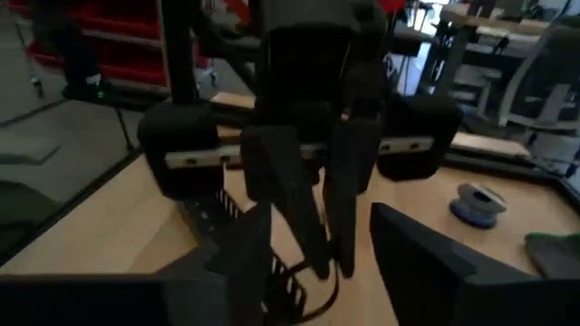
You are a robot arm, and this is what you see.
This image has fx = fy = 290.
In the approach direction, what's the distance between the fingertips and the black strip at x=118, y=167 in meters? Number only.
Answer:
0.324
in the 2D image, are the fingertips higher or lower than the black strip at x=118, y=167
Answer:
Lower
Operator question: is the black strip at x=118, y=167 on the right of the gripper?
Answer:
No
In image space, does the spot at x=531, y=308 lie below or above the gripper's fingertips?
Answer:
Below
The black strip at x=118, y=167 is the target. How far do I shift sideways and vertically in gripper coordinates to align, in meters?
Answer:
left 0.282; down 0.107
